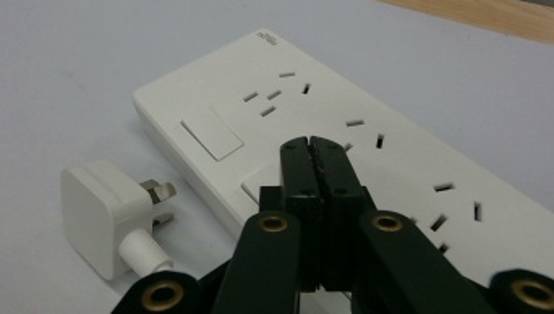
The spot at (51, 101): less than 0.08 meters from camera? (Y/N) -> N
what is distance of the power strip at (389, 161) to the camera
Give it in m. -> ~0.139 meters
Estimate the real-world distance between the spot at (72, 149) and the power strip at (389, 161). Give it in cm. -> ~15.4 centimeters
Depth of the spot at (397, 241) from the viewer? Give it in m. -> ~0.066 meters
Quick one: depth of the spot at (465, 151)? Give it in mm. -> ~173 millimeters
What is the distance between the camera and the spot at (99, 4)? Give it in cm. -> ~26.8 centimeters
